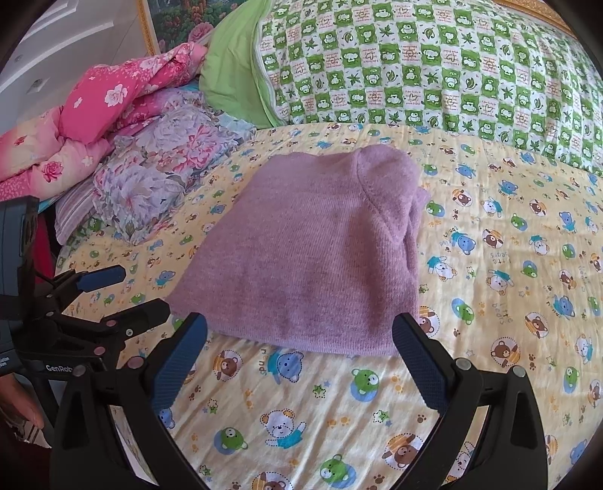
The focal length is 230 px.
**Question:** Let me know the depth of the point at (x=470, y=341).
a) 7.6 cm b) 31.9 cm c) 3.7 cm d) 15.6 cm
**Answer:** d)

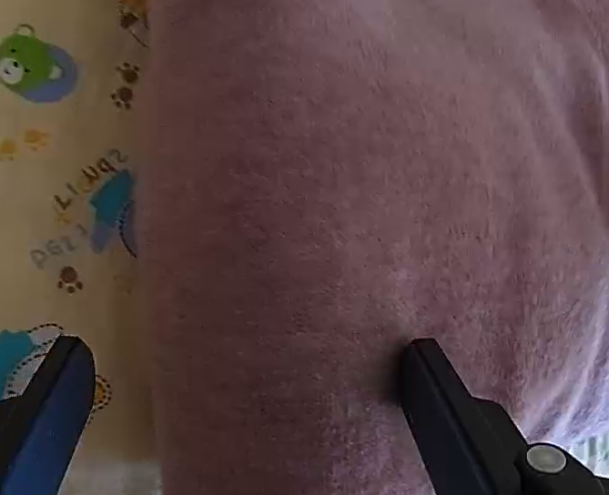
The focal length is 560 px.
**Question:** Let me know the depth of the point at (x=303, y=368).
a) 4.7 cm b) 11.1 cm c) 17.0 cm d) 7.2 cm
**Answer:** b)

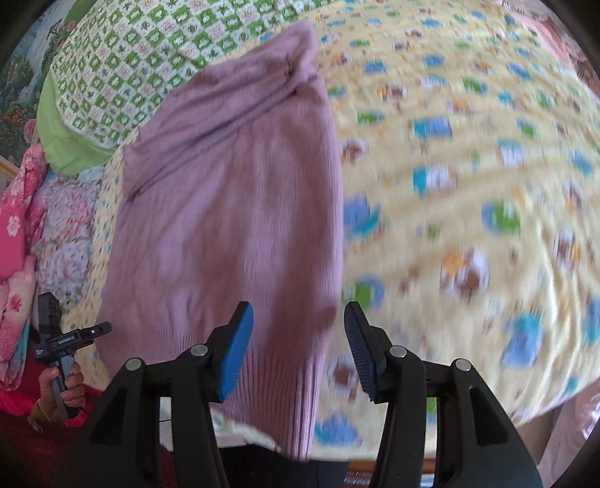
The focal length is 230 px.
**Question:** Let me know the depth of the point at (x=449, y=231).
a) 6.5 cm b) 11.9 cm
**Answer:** b)

